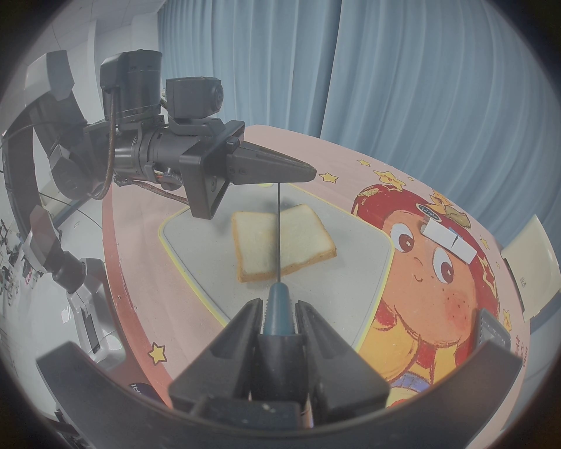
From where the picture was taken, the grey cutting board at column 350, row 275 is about 0.14 metres away.
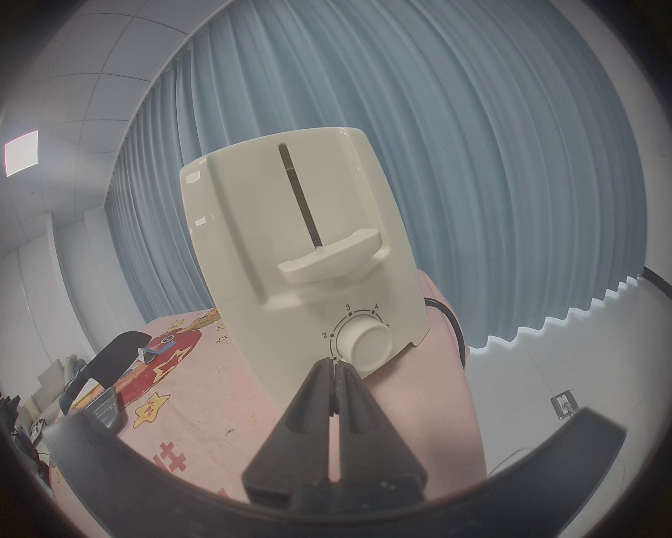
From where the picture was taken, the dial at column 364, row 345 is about 0.09 metres away.
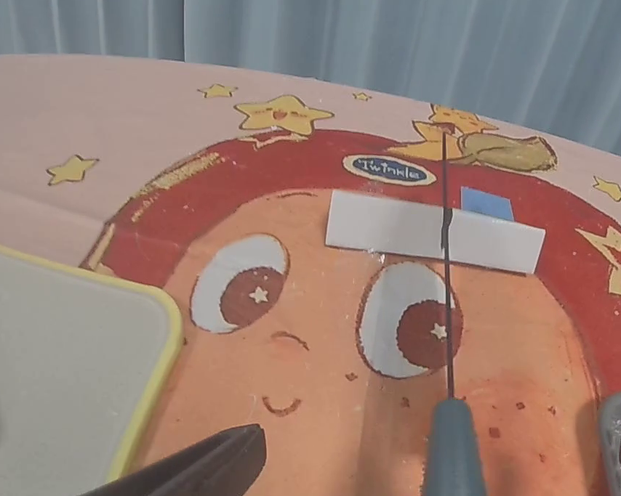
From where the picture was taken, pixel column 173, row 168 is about 0.25 metres away.
